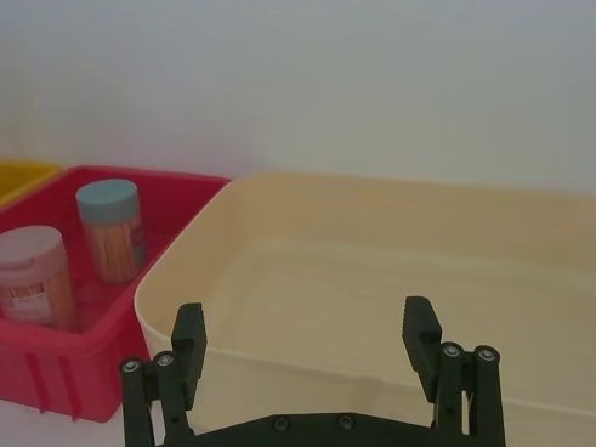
- Need the closer of the surface at (x=170, y=26) and the surface at (x=458, y=408) to the camera. Tell me briefly.
- The surface at (x=458, y=408) is in front.
- distance camera the surface at (x=177, y=354)
Tell me briefly.
- That's 15.4 centimetres.
- What is the distance between the surface at (x=396, y=344) and the surface at (x=458, y=408), measured point to point? Tell me briefly.
- About 23.4 centimetres apart.
- When you look at this picture and think about how far things are from the camera, which would you say is nearer, the surface at (x=552, y=271) or the surface at (x=396, y=344)? Tell me briefly.
- the surface at (x=396, y=344)
- Let me know the depth of the surface at (x=534, y=313). Tell me briefly.
- Close to 39.1 centimetres.
- what is distance of the surface at (x=267, y=430) to the camera
Tell me briefly.
- It's 11.7 centimetres away.
